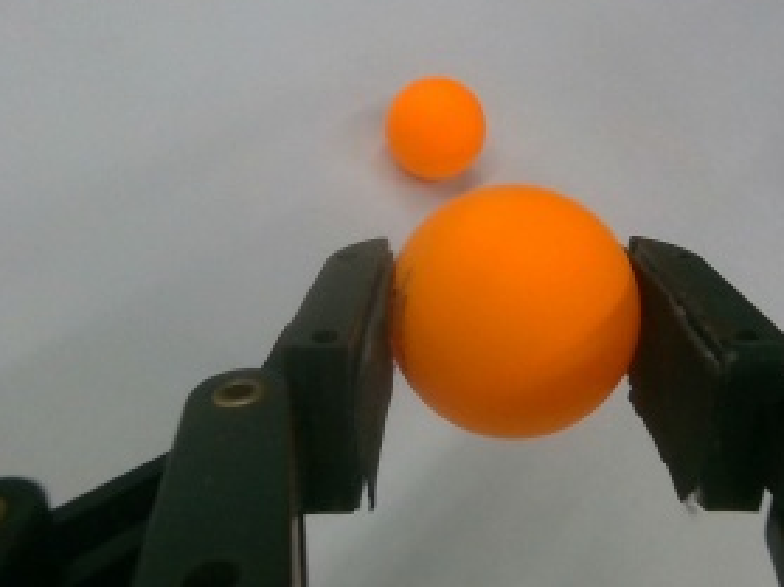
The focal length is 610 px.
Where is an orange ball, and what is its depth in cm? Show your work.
Pixel: (434, 127)
Endpoints: (435, 77), (435, 178)
Apparent size = 178 - 77 = 101 px
Real size ≈ 3.8 cm
Distance from the camera = focal length · real size / apparent size = 610 · 3.8 / 101 = 23.0 cm
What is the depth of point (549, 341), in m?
0.071
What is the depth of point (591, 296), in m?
0.073
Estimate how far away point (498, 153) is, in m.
0.270
